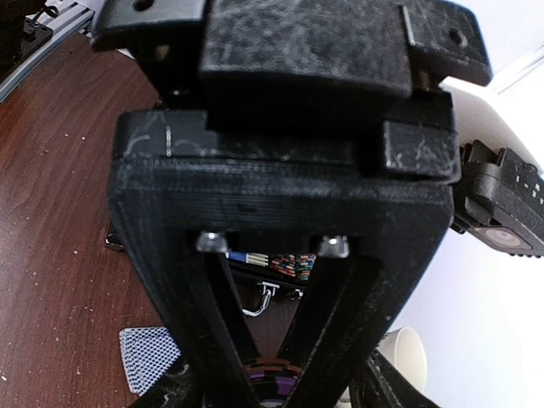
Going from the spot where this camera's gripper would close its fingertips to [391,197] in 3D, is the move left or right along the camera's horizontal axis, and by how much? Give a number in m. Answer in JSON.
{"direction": "right", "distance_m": 0.016}

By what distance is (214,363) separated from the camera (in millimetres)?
58

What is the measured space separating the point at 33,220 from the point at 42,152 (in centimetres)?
8.2

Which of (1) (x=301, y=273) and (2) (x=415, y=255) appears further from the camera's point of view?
(1) (x=301, y=273)

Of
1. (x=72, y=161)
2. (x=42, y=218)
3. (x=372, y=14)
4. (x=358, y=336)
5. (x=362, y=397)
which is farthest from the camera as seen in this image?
(x=72, y=161)

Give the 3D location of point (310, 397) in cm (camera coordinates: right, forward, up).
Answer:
(0.9, 6.5, -5.3)

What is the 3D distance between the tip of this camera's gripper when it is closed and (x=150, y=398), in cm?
4.9

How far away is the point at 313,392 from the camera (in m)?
0.064

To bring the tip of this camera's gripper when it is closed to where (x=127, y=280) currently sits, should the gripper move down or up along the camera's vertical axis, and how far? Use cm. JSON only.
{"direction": "down", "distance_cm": 2.5}

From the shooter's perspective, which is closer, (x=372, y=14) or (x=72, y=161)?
(x=372, y=14)

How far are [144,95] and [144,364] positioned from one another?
360 mm

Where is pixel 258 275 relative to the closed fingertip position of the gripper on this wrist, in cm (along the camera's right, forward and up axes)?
(-2.2, 24.1, -3.3)

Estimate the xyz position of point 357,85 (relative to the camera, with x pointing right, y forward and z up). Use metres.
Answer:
(0.010, 0.033, 0.014)

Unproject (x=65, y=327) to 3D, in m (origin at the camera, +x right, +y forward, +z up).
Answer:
(-0.187, 0.193, -0.113)

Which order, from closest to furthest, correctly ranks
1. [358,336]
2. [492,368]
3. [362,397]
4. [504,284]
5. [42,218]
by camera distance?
[358,336]
[362,397]
[42,218]
[492,368]
[504,284]

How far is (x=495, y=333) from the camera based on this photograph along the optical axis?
35.2 cm

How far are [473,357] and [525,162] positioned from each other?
479 millimetres

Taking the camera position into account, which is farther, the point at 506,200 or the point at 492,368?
the point at 492,368

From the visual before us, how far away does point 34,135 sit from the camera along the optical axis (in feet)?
0.795

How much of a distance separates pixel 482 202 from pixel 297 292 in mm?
313

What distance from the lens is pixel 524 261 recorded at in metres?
0.360

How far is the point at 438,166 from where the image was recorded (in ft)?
0.128

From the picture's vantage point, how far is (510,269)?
37.7 centimetres

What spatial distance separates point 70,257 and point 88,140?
145 millimetres

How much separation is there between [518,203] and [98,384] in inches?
12.15

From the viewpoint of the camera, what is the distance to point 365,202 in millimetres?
42

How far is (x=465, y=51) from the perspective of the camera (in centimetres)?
3.4
